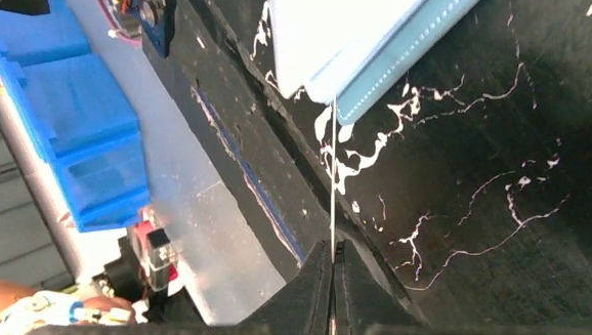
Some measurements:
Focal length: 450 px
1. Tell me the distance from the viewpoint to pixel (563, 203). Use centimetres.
It's roughly 13.5 centimetres from the lens.
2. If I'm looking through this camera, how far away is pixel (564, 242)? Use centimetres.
Roughly 13.9 centimetres from the viewpoint.
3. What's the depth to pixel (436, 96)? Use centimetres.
Around 16.5 centimetres.
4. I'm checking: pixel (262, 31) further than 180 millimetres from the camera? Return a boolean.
true
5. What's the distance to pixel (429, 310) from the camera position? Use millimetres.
Roughly 217 millimetres from the viewpoint.
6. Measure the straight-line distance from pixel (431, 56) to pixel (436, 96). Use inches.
roughly 0.6 inches
